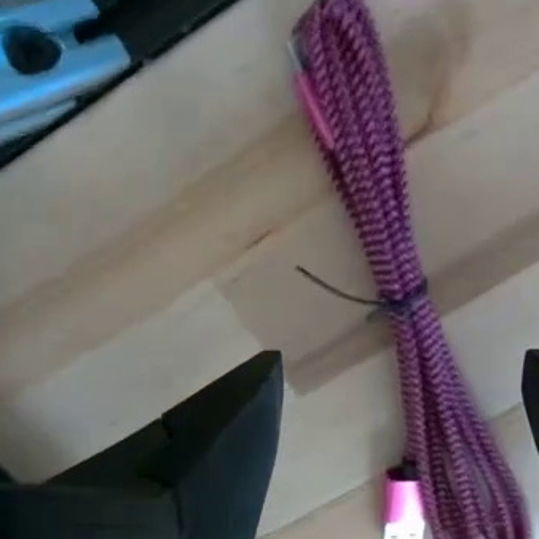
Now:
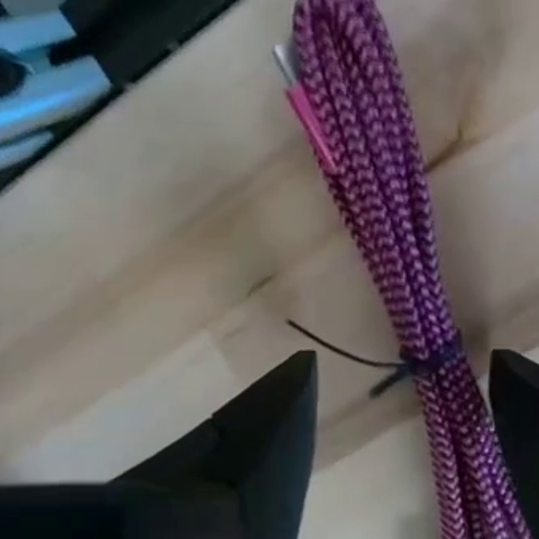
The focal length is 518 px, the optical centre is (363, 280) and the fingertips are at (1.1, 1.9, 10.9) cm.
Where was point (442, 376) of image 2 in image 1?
[413, 312]
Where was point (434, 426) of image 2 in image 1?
[405, 357]
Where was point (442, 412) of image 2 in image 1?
[413, 344]
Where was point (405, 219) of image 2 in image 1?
[388, 187]
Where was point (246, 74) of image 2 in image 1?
[253, 58]
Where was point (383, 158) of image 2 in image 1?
[372, 138]
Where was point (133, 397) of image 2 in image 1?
[142, 337]
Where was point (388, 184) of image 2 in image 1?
[376, 159]
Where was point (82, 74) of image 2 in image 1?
[105, 51]
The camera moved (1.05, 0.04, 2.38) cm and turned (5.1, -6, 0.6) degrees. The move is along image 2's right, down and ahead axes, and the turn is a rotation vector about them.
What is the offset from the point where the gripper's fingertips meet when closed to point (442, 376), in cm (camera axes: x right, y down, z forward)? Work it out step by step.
Match in image 1: (413, 312)
Lens distortion: small
With the camera's turn undone = (413, 312) rotated by (-5.1, 6, -0.6) degrees = (470, 359)
Parallax in x = 470 − 442 = 28 px
Pixels from centre = 470 − 363 = 107 px
Depth = (focal length × move right − pixels from centre × move ahead) ÷ parallax = (518 × 1.05 − 107 × 2.38) ÷ 28 = (543.9 − 254.66) ÷ 28 = 289.24 ÷ 28 = 10.3 cm
Right of the camera = (x − centre x) × depth ÷ focal length = (442 − 363) × 10.3 ÷ 518 = 1.6 cm
Down from the camera = (y − centre y) × depth ÷ focal length = (376 − 280) × 10.3 ÷ 518 = 1.9 cm
From the fingertips = (right, down, depth) − fingertips = (1.6, 1.9, 10.3) − (1.1, 1.9, 10.9) = (0.5, 0.0, -0.6) cm
Between the fingers? yes
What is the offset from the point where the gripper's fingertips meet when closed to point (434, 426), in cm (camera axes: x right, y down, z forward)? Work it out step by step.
Match in image 1: (405, 357)
Lens distortion: small
With the camera's turn undone = (405, 357) rotated by (-5.1, 6, -0.6) degrees = (463, 406)
Parallax in x = 463 − 434 = 29 px
Pixels from centre = 463 − 363 = 100 px
Depth = (focal length × move right − pixels from centre × move ahead) ÷ parallax = (518 × 1.05 − 100 × 2.38) ÷ 29 = (543.9 − 238) ÷ 29 = 305.9 ÷ 29 = 10.5 cm
Right of the camera = (x − centre x) × depth ÷ focal length = (434 − 363) × 10.5 ÷ 518 = 1.4 cm
Down from the camera = (y − centre y) × depth ÷ focal length = (426 − 280) × 10.5 ÷ 518 = 3.0 cm
From the fingertips = (right, down, depth) − fingertips = (1.4, 3.0, 10.5) − (1.1, 1.9, 10.9) = (0.3, 1.1, -0.4) cm
Between the fingers? yes
